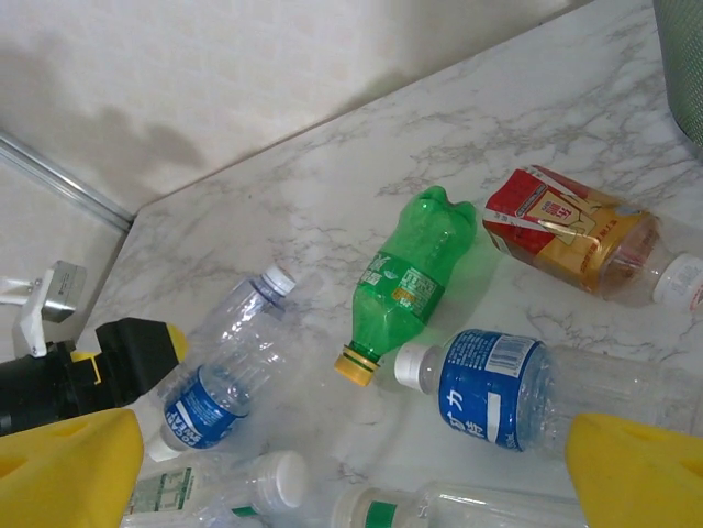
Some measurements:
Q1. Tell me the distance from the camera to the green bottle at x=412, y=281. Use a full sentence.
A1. From the lens, the green bottle at x=412, y=281 is about 12.2 inches away.

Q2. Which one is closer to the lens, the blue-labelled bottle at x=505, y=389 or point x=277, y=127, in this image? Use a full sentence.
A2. Comparing the blue-labelled bottle at x=505, y=389 with point x=277, y=127, the nearer to the camera is the blue-labelled bottle at x=505, y=389.

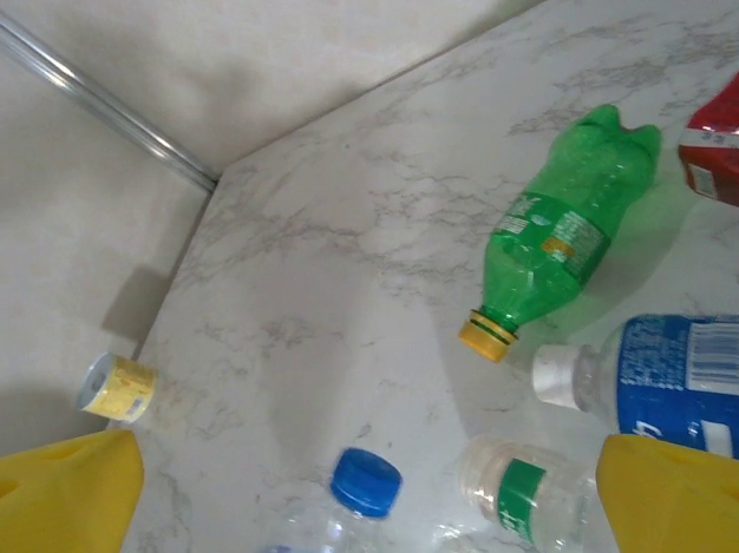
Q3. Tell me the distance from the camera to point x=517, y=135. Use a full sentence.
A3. From the lens, point x=517, y=135 is about 15.3 inches away.

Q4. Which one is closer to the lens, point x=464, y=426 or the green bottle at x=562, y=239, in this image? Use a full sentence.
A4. Comparing point x=464, y=426 with the green bottle at x=562, y=239, the nearer to the camera is the green bottle at x=562, y=239.

